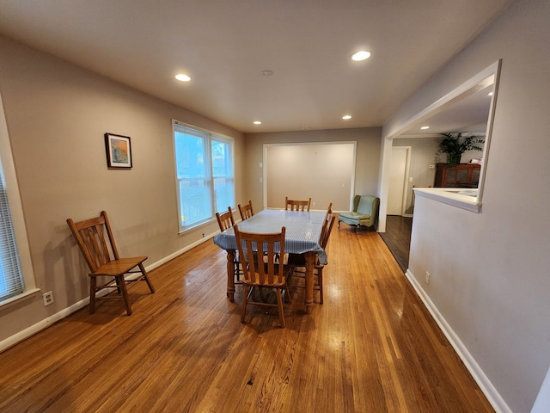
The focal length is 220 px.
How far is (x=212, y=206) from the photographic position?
15.1ft

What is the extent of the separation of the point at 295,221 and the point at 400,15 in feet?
6.82

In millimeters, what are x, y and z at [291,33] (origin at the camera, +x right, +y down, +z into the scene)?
(119, -1234, 1590)

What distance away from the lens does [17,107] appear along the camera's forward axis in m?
1.72

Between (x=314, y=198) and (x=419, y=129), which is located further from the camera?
(x=314, y=198)

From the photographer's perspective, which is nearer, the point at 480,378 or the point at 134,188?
the point at 480,378

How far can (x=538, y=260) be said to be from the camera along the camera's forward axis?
3.56 ft

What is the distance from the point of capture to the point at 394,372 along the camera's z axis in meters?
1.54

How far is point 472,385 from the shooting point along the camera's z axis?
1434 mm

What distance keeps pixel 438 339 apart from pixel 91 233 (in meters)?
3.29

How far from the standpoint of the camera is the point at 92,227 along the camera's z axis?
2.26m

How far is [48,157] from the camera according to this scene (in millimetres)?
1929

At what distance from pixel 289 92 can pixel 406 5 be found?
63.8 inches

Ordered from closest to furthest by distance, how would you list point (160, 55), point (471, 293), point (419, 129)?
point (471, 293) → point (160, 55) → point (419, 129)

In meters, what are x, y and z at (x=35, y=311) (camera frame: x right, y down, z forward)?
(-2.02, 0.88, 1.88)

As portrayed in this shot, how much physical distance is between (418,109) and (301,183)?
4778 millimetres

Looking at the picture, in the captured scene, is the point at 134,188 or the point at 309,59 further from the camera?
the point at 134,188

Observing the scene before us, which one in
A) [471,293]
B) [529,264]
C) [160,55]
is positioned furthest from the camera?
[160,55]

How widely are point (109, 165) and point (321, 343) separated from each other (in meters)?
2.77

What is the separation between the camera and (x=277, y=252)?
2094 mm

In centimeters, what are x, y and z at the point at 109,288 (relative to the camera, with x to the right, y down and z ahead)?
(-187, 93, 253)

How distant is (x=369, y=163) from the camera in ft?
17.3

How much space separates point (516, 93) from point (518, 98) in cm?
4
